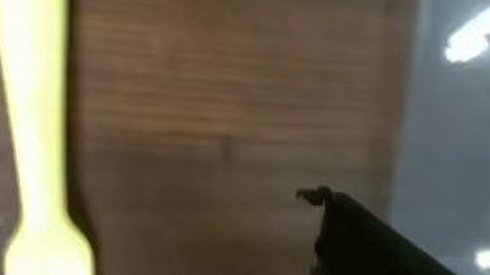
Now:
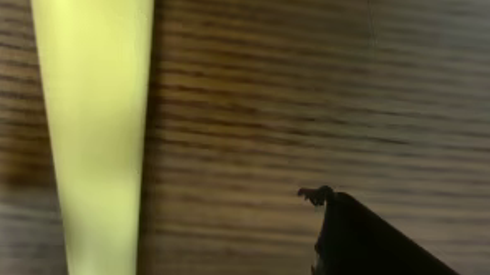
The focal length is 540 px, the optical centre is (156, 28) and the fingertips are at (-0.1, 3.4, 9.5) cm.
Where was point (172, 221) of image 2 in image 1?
[94, 127]
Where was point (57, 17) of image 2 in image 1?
[3, 2]
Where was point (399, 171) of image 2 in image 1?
[256, 89]
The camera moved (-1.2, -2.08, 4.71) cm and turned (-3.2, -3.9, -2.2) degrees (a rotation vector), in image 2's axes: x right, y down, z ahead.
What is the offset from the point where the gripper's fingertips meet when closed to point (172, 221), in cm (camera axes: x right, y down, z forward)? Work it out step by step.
Match in image 1: (94, 127)
Lens distortion: small
Without the rotation = (94, 127) rotated by (3.2, 3.9, 2.2) degrees = (128, 94)
Shift in y = 94 - 221 = -127 px
Pixels from centre = 94 - 28 = 66 px
Depth = (focal length * move down - pixels from centre * move ahead) / shift = (540 * (-2.08) - 66 * 4.71) / (-127) = (-1123.2 - 310.86) / (-127) = -1434.06 / (-127) = 11.3 cm
Right of the camera = (x - centre x) * depth / focal length = (172 - 156) * 11.3 / 540 = 0.3 cm
Down from the camera = (y - centre y) * depth / focal length = (221 - 28) * 11.3 / 540 = 4.0 cm
Offset = (right, down, depth) - fingertips = (0.3, 4.0, 11.3) - (-0.1, 3.4, 9.5) = (0.4, 0.6, 1.8) cm
Between the fingers? maybe
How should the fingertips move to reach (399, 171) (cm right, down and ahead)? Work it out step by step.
Match in image 1: (256, 89)
Lens distortion: small
Without the rotation = (256, 89) rotated by (3.2, 3.9, 2.2) degrees = (292, 64)
Shift in x = 292 - 399 = -107 px
Pixels from centre = 292 - 156 = 136 px
Depth = (focal length * move right - pixels from centre * move ahead) / shift = (540 * (-1.2) - 136 * 4.71) / (-107) = (-648 - 640.56) / (-107) = -1288.56 / (-107) = 12.0 cm
Right of the camera = (x - centre x) * depth / focal length = (399 - 156) * 12.0 / 540 = 5.4 cm
Down from the camera = (y - centre y) * depth / focal length = (171 - 28) * 12.0 / 540 = 3.2 cm
Offset = (right, down, depth) - fingertips = (5.4, 3.2, 12.0) - (-0.1, 3.4, 9.5) = (5.5, -0.2, 2.5) cm
Between the fingers? no
